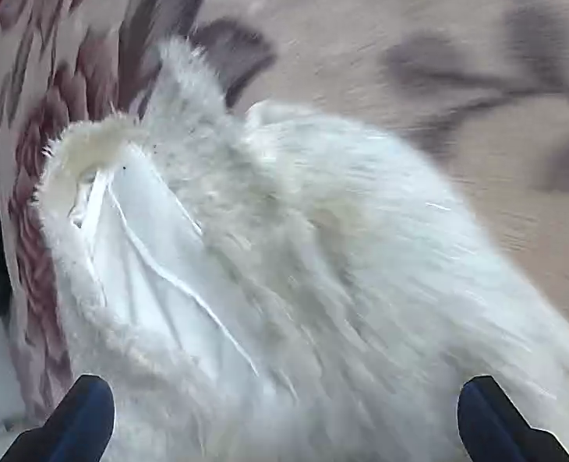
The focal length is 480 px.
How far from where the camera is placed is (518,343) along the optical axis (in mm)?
183

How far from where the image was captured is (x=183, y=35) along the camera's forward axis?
0.36 m

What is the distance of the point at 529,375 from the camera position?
177 millimetres

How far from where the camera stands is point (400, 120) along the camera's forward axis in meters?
0.23

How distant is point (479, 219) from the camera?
20.4cm

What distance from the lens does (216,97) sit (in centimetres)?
32.8

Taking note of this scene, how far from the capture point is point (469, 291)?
0.20 meters

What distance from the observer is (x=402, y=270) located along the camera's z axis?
21.8 cm

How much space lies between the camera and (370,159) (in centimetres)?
23.3
